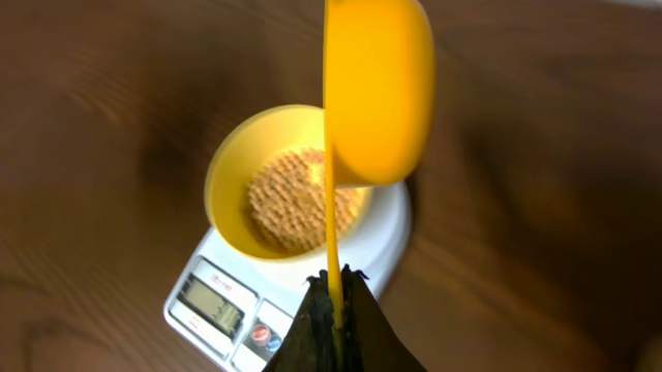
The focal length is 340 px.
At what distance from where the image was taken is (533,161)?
0.292 meters

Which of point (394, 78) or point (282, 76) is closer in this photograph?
point (394, 78)

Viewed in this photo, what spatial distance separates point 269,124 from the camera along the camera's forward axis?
265 mm

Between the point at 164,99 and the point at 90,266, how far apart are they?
0.203m

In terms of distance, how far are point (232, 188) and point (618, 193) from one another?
310 millimetres

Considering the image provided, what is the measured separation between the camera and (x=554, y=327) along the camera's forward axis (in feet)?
0.791

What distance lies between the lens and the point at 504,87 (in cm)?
32.6

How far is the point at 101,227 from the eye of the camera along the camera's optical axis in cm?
35.1

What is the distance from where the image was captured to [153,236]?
335mm

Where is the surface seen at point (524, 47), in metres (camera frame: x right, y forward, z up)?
(0.201, 0.340, 0.140)

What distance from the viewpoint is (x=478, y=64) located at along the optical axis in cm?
34.2

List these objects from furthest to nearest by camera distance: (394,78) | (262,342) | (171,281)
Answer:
(171,281) > (262,342) > (394,78)

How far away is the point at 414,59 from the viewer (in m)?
0.095

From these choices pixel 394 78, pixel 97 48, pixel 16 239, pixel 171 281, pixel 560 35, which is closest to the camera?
pixel 394 78

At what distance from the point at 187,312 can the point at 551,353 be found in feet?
0.919

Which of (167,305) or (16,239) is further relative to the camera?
(16,239)

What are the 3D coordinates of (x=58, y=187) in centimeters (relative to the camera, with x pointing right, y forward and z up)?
(-31.1, 38.4, -0.4)

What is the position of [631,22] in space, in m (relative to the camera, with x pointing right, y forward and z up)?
(0.298, 0.327, 0.159)

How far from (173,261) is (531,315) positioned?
0.308 meters

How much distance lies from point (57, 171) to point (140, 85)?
0.463 feet

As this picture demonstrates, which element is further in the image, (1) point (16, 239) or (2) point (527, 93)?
(1) point (16, 239)

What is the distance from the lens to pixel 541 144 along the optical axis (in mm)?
297

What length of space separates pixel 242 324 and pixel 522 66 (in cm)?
35.4
